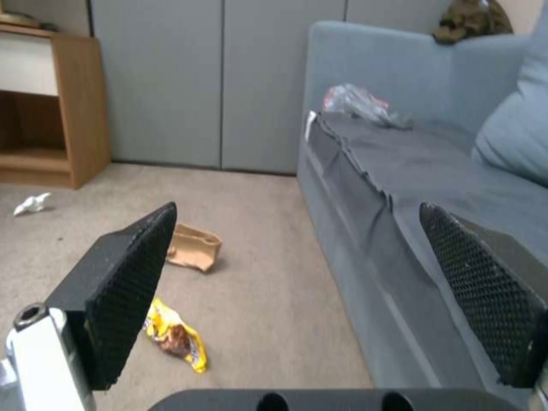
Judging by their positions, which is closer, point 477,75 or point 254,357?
point 254,357

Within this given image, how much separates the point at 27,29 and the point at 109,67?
0.358m

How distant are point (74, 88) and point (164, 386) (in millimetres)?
1007

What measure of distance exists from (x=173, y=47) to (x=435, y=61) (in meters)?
1.203

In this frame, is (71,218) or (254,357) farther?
(71,218)

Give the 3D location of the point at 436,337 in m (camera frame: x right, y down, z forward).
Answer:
(0.203, 0.124, 0.344)

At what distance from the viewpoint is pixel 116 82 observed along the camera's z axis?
1.321 m

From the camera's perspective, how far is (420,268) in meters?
0.369

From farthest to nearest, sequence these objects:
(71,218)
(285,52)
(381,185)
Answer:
(285,52), (71,218), (381,185)

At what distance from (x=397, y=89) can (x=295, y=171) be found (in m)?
0.584

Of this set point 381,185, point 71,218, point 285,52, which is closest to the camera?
point 381,185

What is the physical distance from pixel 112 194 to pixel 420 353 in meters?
1.155

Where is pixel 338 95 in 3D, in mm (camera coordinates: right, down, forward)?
(251, -323, 1078)

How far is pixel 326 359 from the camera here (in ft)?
2.024

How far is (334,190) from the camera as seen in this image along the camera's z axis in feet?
2.389

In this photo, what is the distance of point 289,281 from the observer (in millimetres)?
817

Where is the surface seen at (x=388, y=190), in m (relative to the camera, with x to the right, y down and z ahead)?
(0.195, -0.019, 0.473)

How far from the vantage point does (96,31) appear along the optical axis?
4.098 ft

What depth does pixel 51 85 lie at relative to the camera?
1013 mm

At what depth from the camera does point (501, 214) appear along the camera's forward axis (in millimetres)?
445

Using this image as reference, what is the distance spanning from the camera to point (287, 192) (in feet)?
4.371

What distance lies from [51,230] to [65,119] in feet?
1.163

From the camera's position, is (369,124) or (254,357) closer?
(254,357)
